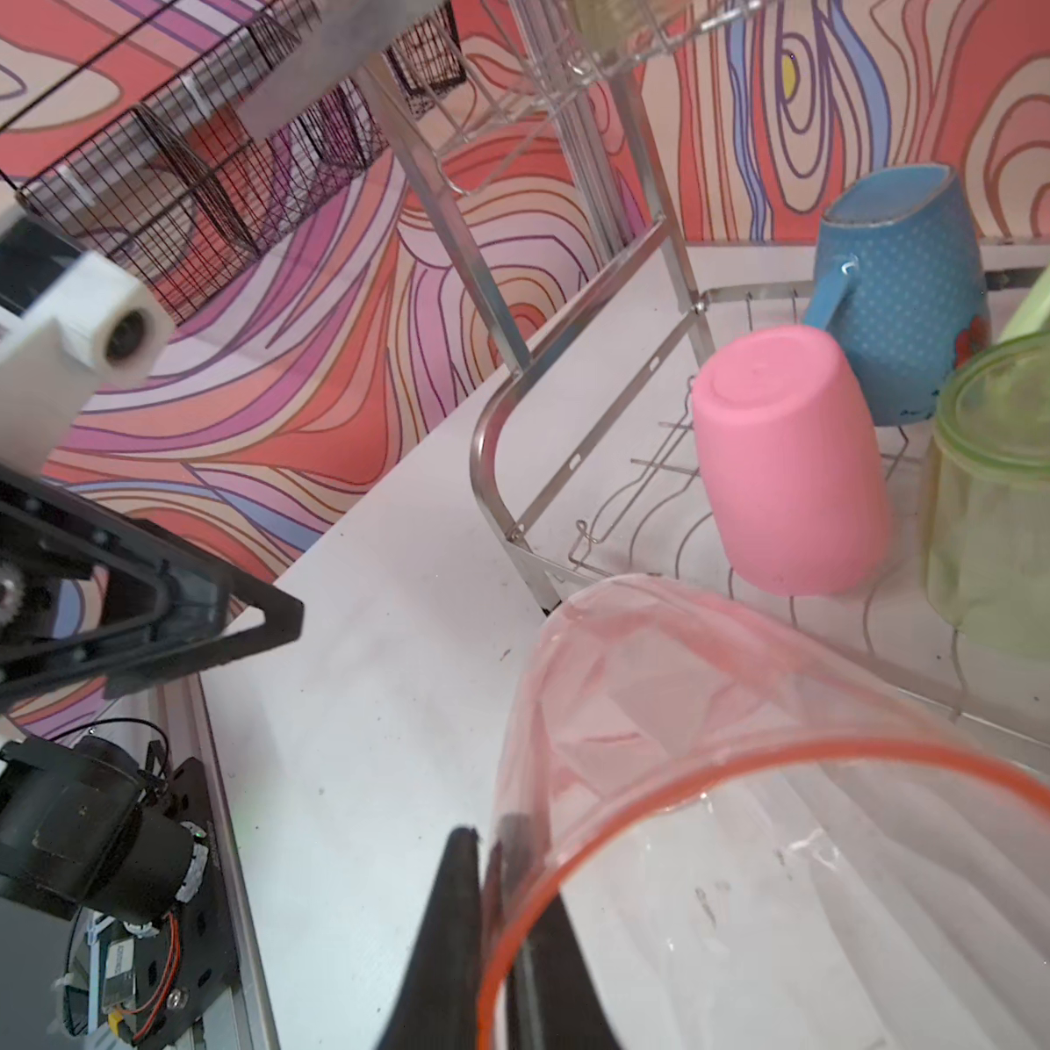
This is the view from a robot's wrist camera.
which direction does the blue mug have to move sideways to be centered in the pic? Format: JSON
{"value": "left"}
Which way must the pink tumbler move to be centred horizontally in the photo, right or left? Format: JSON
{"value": "left"}
